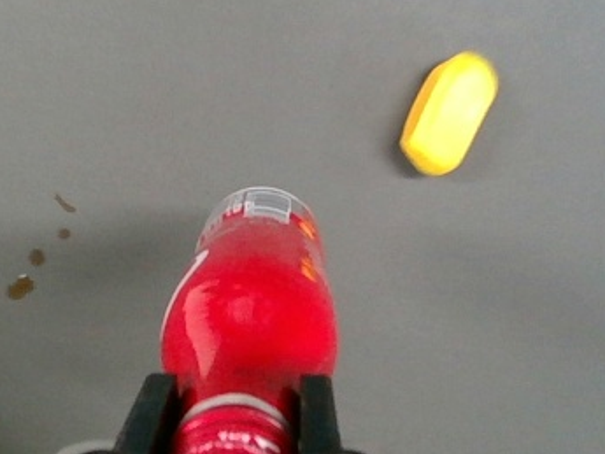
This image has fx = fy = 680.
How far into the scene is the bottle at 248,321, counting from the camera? 17.0cm
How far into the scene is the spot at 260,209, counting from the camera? 24.8cm
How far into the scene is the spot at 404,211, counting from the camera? 49.6cm
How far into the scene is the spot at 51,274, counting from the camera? 49.5cm
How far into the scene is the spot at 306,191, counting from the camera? 48.8cm
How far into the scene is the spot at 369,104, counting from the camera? 47.5cm
